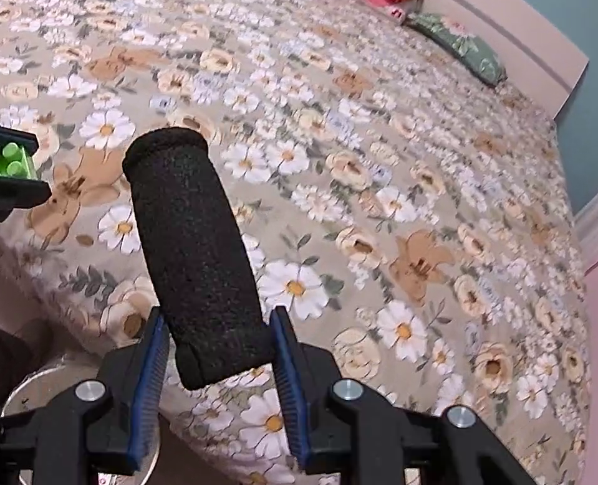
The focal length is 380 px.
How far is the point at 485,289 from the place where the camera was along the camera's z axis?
59.6 centimetres

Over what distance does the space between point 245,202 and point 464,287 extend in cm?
37.0

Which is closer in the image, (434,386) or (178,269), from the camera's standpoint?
(178,269)

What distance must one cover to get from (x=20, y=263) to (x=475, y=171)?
94.1cm

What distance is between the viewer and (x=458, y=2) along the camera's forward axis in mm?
1670

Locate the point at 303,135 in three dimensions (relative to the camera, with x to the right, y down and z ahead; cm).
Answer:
(1.1, -18.2, 64.1)

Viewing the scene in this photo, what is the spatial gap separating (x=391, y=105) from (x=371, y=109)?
0.104 m

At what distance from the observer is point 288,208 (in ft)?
1.722

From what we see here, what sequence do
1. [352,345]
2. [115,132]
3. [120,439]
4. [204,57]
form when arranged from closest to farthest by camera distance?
[120,439] → [352,345] → [115,132] → [204,57]

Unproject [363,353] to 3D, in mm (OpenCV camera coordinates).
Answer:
(77, 125, 420)

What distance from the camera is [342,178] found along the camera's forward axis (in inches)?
24.29

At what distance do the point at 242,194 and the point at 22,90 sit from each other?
38.5cm

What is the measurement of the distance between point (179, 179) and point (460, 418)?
10.4 cm

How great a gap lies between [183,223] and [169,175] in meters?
0.018

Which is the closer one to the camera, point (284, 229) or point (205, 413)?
point (205, 413)

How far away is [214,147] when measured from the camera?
540 mm

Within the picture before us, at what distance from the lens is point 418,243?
23.41 inches

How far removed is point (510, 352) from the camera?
21.57 inches

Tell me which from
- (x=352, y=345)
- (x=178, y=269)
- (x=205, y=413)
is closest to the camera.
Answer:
(x=178, y=269)

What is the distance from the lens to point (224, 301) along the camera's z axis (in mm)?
109

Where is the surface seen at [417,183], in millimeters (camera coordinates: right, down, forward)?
(230, -108, 704)

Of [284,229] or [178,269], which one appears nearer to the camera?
[178,269]

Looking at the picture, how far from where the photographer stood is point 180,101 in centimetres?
57.2
